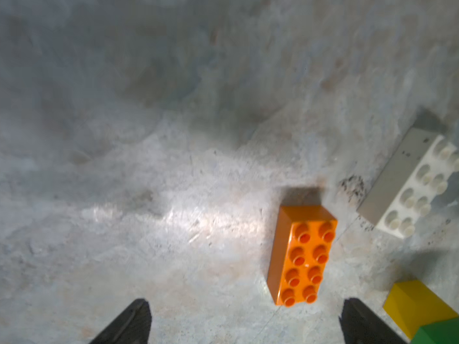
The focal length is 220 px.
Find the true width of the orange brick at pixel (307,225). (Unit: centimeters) 3.6 cm
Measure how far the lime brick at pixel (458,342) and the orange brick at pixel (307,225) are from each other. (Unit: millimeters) 154 mm
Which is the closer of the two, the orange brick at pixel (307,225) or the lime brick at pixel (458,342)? the orange brick
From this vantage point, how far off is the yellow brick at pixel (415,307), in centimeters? 18.7 cm
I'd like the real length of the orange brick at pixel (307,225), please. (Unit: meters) 0.065 m
